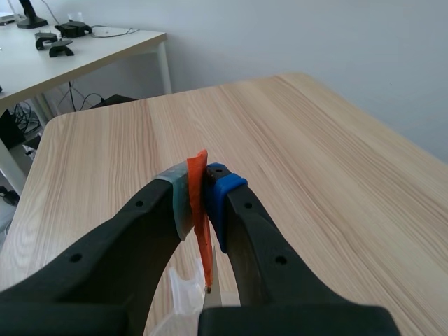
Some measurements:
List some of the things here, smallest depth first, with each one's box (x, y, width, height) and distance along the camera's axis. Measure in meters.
- black plastic part: [0, 180, 181, 156]; 0.067 m
- clear plastic container: [149, 258, 91, 78]; 0.273 m
- white desk: [0, 24, 172, 170]; 0.731 m
- black plastic part: [49, 40, 25, 17]; 0.812 m
- black plastic part: [35, 33, 22, 17]; 0.866 m
- black plastic part: [23, 134, 18, 16]; 0.894 m
- black plastic part: [55, 21, 37, 17]; 0.954 m
- clear plastic container: [68, 12, 16, 10]; 1.079 m
- black plastic part: [17, 17, 31, 12]; 1.117 m
- black plastic part: [90, 94, 46, 15]; 1.120 m
- black monitor stand: [17, 0, 31, 29]; 1.123 m
- black plastic part: [0, 186, 20, 20]; 1.184 m

